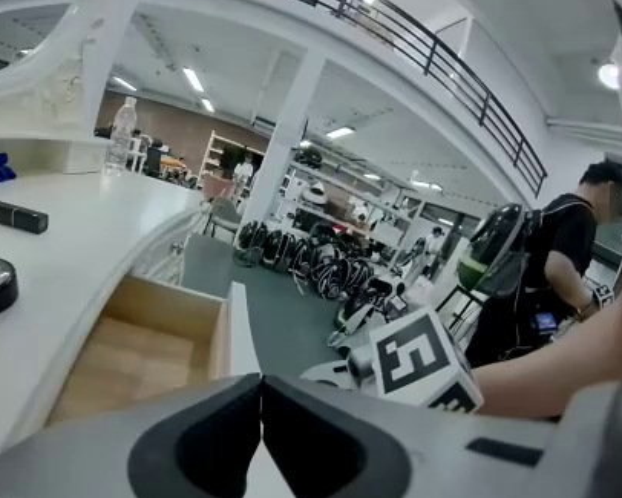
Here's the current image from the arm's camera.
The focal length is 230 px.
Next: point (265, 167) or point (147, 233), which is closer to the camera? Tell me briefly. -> Out of point (265, 167) and point (147, 233), closest to the camera is point (147, 233).
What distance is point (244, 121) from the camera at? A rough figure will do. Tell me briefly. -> Measured from the camera, point (244, 121) is 4.5 meters away.
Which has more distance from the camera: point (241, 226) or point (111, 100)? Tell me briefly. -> Comparing how far point (111, 100) and point (241, 226) are from the camera, the farther is point (111, 100).
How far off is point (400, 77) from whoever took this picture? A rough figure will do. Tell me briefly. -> Looking through the camera, point (400, 77) is about 2.5 meters away.
